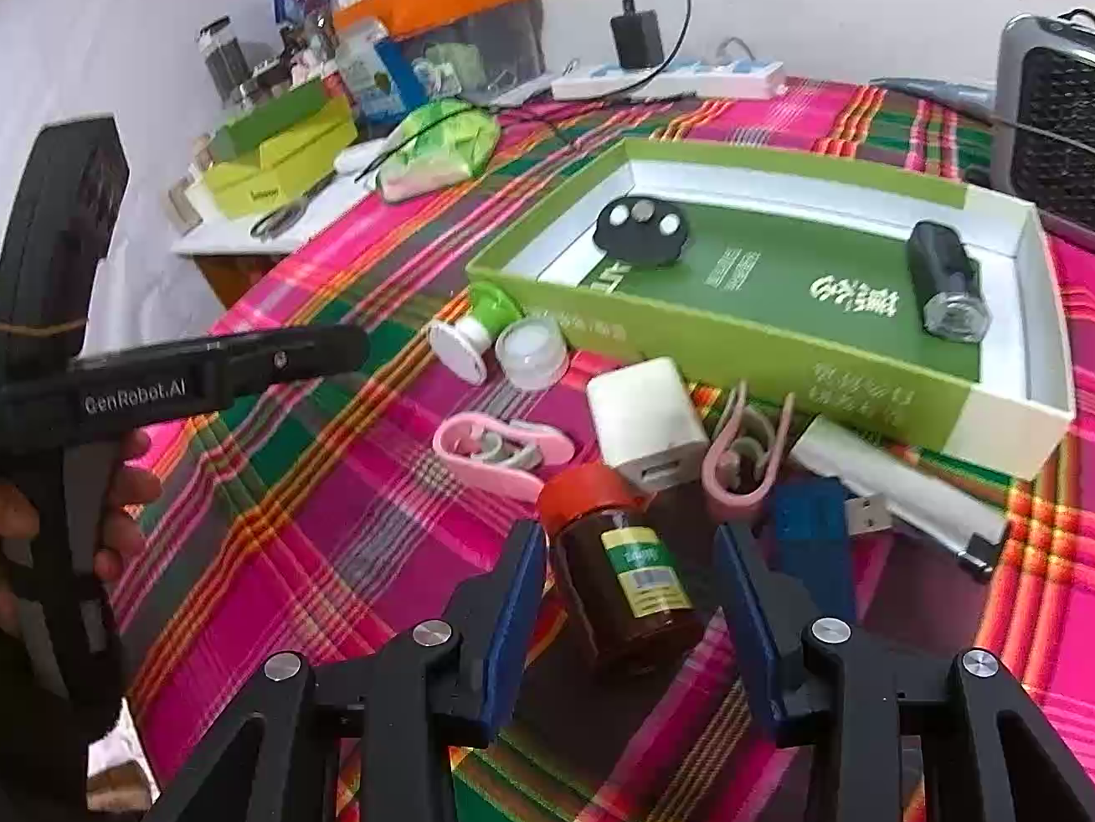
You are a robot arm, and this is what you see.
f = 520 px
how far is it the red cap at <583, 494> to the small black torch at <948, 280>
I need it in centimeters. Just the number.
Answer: 16.4
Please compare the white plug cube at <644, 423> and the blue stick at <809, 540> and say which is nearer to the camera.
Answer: blue stick
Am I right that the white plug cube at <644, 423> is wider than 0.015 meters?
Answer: yes
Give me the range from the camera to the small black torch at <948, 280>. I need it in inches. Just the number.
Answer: 6.8
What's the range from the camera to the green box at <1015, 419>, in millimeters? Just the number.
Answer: 123
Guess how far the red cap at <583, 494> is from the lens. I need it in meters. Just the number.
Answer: 0.136
